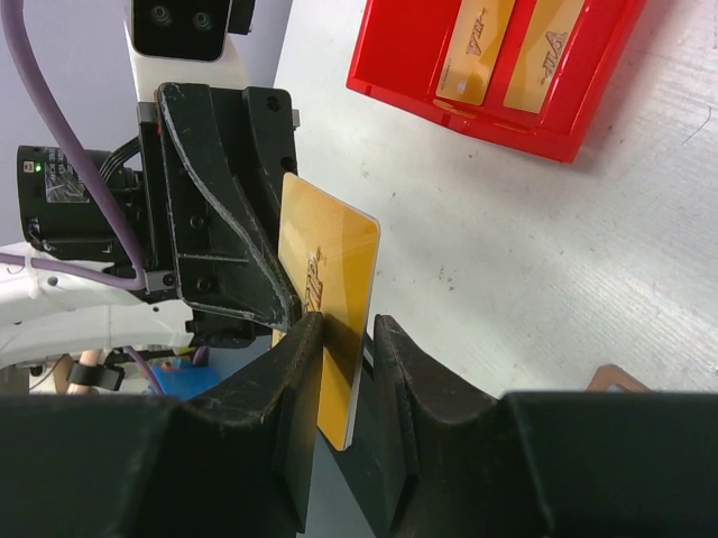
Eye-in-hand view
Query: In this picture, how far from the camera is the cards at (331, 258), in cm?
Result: 13.7 centimetres
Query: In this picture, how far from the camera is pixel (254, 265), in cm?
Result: 16.8 centimetres
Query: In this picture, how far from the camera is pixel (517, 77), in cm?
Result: 30.7 centimetres
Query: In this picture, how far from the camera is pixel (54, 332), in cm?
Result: 41.5 centimetres
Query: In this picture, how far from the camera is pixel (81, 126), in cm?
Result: 61.6 centimetres
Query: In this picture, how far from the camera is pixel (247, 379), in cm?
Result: 8.7 centimetres
